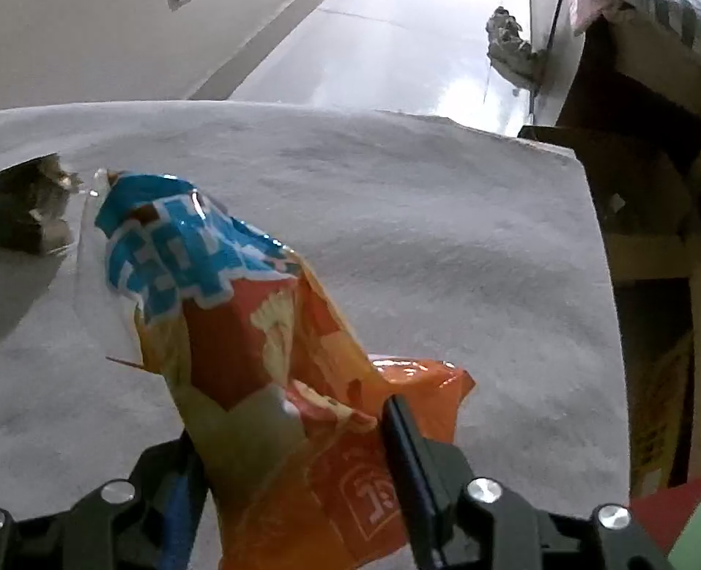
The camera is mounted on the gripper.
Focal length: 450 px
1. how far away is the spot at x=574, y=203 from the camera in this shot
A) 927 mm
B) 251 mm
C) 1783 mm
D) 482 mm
B) 251 mm
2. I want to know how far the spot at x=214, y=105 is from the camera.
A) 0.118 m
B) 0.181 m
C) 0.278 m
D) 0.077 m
C) 0.278 m
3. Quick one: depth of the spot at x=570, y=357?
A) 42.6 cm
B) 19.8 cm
B) 19.8 cm
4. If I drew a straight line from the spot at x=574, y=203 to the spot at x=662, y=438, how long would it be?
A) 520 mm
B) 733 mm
A) 520 mm
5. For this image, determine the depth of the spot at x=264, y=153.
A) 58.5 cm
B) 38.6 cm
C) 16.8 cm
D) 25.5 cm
D) 25.5 cm
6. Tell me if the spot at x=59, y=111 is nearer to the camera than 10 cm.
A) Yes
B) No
B) No
